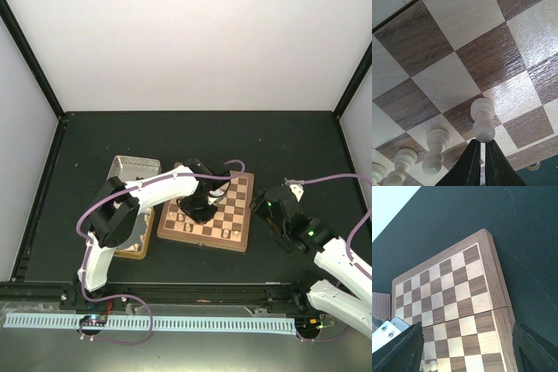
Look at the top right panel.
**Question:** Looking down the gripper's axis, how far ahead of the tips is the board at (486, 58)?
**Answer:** 0.5 inches forward.

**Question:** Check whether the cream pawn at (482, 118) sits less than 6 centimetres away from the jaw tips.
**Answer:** yes

